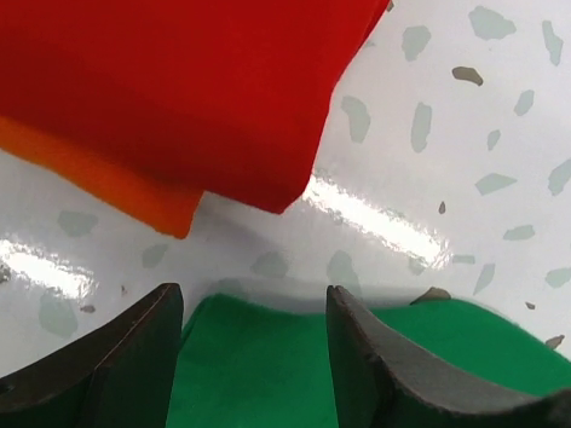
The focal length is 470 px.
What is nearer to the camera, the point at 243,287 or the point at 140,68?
the point at 140,68

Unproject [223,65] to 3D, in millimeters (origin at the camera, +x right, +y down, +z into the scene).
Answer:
(-17, -40, 127)

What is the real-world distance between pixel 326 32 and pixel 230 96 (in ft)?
0.105

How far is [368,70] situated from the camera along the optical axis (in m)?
0.181

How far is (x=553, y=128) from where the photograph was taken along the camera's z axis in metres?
0.200

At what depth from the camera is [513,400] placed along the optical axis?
64 mm

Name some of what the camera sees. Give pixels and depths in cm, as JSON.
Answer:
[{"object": "green cloth", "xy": [260, 408], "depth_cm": 19.1}]

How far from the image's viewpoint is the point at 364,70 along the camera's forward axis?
0.592 feet

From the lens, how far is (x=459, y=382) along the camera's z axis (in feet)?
0.249

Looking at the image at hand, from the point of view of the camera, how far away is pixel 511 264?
206 millimetres

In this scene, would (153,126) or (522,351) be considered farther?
(522,351)

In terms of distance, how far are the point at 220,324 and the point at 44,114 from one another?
0.099 metres

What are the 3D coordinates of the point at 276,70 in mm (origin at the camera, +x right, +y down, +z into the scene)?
(-3, -40, 130)

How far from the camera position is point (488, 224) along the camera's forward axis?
0.658ft

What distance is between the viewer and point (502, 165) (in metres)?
0.198

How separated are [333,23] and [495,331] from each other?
152 millimetres

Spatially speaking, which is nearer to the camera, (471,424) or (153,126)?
(471,424)

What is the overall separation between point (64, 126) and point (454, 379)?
0.115 m
